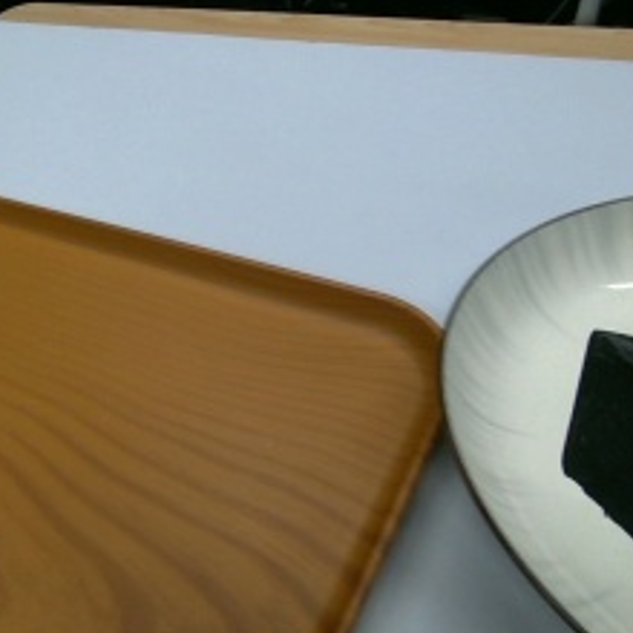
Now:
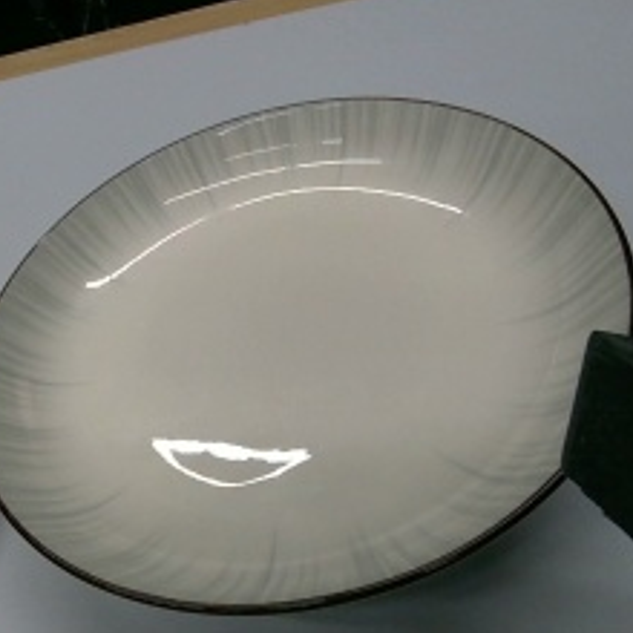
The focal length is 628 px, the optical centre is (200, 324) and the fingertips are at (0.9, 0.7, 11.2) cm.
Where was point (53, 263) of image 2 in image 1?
[501, 287]
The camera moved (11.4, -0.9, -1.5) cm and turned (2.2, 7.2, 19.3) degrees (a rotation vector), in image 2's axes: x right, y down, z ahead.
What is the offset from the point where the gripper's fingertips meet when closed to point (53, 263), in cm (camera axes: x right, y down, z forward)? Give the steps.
Same point in image 1: (501, 287)
Lens distortion: small
Corrected for the turn = (501, 287) rotated by (-2.2, -7.2, -19.3) degrees = (386, 232)
Parallax in x = 386 - 53 = 333 px
Pixels from centre = 386 - 200 = 186 px
Depth = (focal length * move right - pixels from centre * move ahead) / parallax = (628 * 11.4 - 186 * (-1.5)) / 333 = (7159.2 - (-279)) / 333 = 7438.2 / 333 = 22.3 cm
Right of the camera = (x - centre x) * depth / focal length = (53 - 200) * 22.3 / 628 = -5.2 cm
Down from the camera = (y - centre y) * depth / focal length = (263 - 324) * 22.3 / 628 = -2.2 cm
From the fingertips = (right, down, depth) - fingertips = (-5.2, -2.2, 22.3) - (0.9, 0.7, 11.2) = (-6.1, -2.9, 11.1) cm
Between the fingers? no
